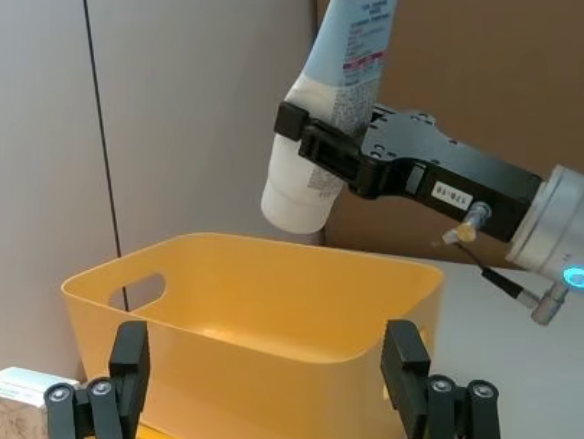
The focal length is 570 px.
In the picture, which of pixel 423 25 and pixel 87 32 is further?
pixel 423 25

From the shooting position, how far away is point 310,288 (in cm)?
57.8

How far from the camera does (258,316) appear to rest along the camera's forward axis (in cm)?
61.9

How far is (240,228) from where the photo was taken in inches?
30.77

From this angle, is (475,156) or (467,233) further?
(475,156)

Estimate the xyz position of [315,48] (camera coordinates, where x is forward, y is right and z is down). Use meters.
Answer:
(0.316, 0.012, -0.094)

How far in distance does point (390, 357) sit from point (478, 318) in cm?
53.8

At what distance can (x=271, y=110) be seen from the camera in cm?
82.1

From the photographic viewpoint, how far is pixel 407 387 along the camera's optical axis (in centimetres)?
15.8

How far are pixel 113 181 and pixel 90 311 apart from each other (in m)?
0.16

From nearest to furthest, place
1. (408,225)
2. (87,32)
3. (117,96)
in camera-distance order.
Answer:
(87,32) < (117,96) < (408,225)

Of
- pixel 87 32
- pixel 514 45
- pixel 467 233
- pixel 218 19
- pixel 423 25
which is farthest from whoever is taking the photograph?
pixel 423 25

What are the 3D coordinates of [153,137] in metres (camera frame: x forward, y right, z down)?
(0.615, -0.152, -0.089)

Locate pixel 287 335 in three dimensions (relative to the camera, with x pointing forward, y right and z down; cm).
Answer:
(60.4, -0.5, 12.4)

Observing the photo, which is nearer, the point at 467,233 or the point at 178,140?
the point at 467,233

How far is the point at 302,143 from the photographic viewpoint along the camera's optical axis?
32.4cm

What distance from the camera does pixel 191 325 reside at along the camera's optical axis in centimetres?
63.1

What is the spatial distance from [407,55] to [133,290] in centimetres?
50.2

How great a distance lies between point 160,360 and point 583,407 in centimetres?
36.2

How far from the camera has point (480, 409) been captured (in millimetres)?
150

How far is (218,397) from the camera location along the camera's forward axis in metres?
0.40

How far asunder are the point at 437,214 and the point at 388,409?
1.633 feet

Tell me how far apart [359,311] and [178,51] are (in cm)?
34.8
